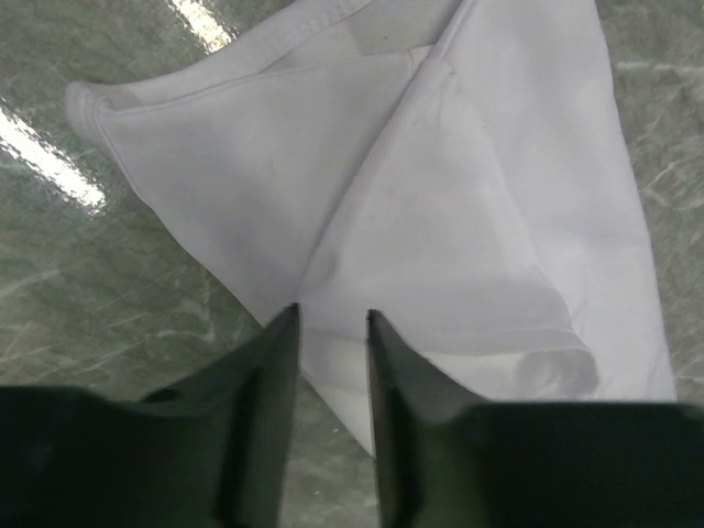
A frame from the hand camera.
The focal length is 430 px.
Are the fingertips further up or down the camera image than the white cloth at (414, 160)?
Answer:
down
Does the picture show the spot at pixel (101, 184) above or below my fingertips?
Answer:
above
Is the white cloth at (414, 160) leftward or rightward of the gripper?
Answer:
right
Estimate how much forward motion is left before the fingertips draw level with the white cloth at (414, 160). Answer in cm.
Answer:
8.3 centimetres
